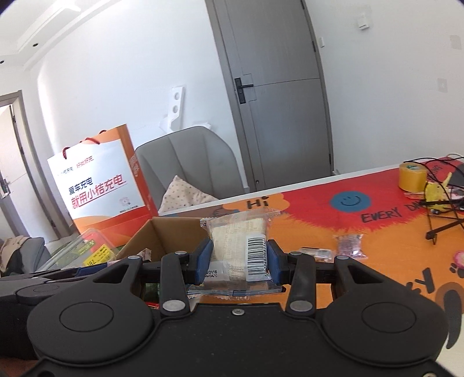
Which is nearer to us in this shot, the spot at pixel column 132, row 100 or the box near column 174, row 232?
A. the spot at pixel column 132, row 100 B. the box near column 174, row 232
B

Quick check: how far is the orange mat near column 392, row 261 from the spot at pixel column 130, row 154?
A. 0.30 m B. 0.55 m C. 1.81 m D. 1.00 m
B

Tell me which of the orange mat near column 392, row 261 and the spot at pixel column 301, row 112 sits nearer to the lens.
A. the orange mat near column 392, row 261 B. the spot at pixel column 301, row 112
A

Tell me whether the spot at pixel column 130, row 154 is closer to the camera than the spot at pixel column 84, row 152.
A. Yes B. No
B

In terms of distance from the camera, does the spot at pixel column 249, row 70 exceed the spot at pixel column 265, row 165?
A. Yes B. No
B

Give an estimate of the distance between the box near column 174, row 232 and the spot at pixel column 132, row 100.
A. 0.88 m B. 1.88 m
B

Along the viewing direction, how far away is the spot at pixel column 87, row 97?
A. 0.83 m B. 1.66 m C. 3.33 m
B

